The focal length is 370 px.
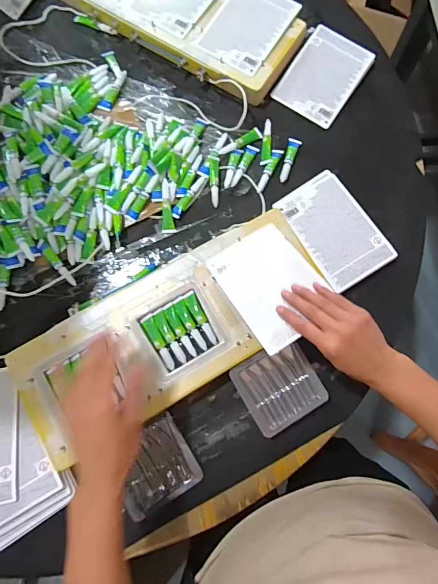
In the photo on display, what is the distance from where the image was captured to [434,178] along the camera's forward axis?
1335 mm

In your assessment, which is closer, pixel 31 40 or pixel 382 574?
pixel 382 574

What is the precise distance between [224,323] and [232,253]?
0.326ft

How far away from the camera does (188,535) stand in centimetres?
50.9

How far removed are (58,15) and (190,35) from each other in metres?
0.26

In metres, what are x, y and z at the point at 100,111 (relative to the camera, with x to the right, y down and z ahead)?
(-0.186, -0.294, 0.616)

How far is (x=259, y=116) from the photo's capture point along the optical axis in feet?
2.01

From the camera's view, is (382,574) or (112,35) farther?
(112,35)

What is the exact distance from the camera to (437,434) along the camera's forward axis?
0.38 m

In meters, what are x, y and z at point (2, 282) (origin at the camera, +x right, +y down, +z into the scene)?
(-0.306, -0.016, 0.575)

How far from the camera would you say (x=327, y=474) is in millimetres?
688

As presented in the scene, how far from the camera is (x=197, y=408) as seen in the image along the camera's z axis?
1.747ft

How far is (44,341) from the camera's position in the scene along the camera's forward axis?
524 mm

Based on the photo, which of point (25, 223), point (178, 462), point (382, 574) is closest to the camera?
point (382, 574)

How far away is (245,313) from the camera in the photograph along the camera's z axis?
0.47 metres

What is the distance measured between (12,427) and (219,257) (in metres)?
0.35

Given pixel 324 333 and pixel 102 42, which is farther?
pixel 102 42

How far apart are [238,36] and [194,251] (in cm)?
37.6

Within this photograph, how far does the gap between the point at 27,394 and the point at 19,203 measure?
27.5 centimetres

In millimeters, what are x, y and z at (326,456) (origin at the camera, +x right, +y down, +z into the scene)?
(208, 309, 699)

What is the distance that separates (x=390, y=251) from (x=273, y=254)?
0.616 ft

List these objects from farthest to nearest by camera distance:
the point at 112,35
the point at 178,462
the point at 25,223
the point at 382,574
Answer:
the point at 112,35 → the point at 25,223 → the point at 178,462 → the point at 382,574

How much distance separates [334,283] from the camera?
535 millimetres
